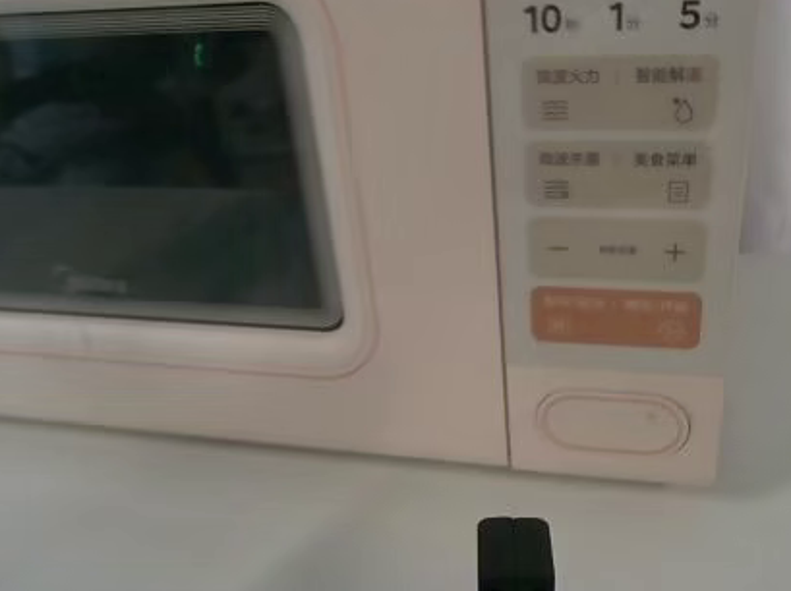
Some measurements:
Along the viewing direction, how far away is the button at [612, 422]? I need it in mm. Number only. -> 289
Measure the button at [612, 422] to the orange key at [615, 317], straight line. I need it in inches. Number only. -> 1.8
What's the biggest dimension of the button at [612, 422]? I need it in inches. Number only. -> 2.2
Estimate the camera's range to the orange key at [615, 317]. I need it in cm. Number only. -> 26.8
